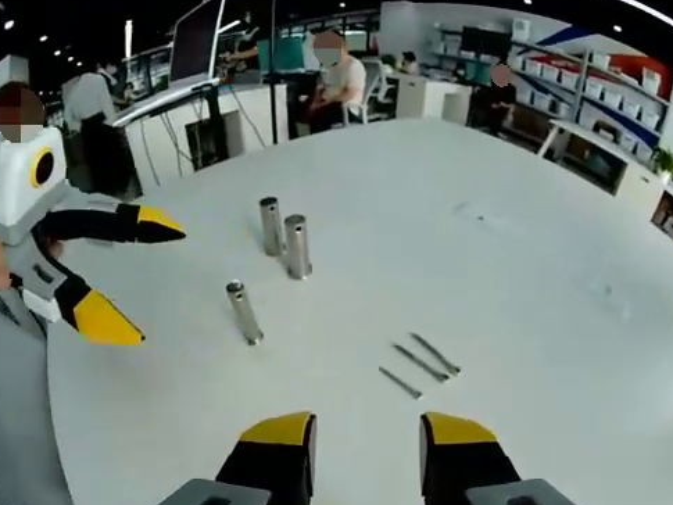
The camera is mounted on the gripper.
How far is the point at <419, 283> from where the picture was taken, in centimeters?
roughly 29.1 cm

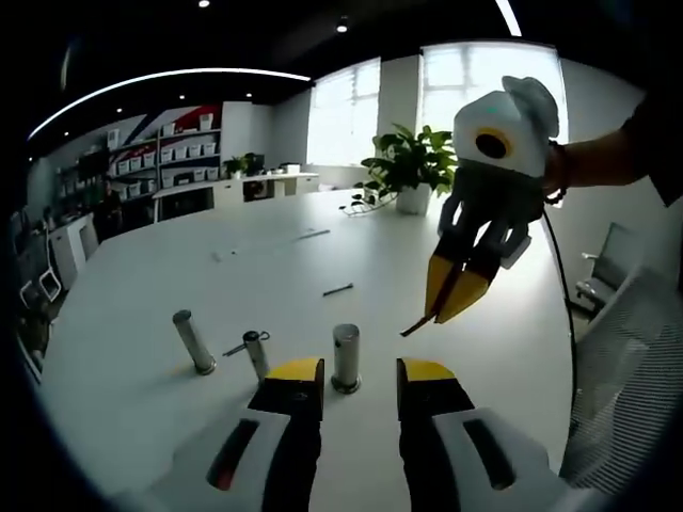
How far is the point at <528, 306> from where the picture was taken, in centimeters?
roughly 29.4 cm

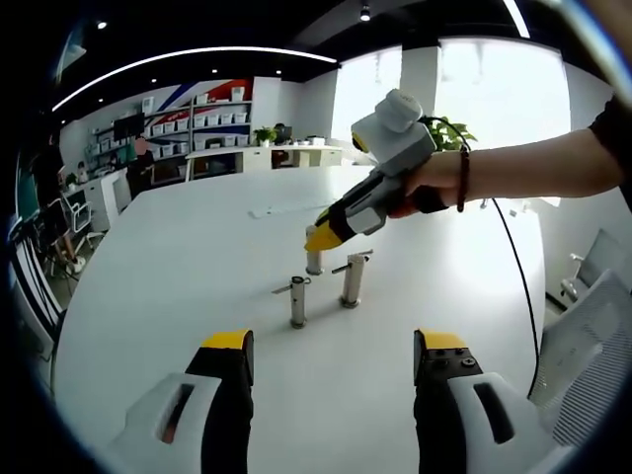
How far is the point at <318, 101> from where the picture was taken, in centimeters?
roughly 428.6 cm

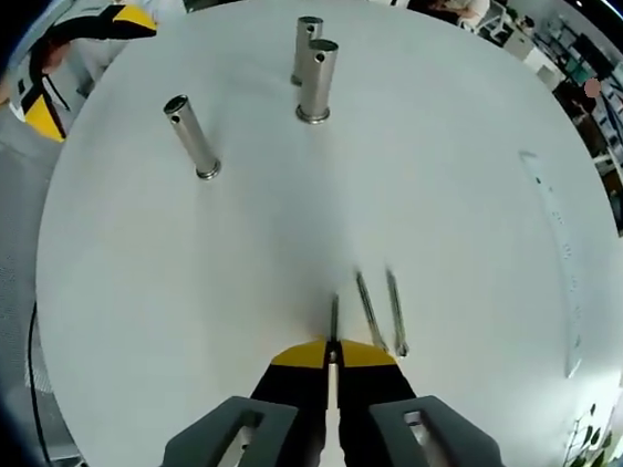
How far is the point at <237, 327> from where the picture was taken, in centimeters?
roughly 12.2 cm

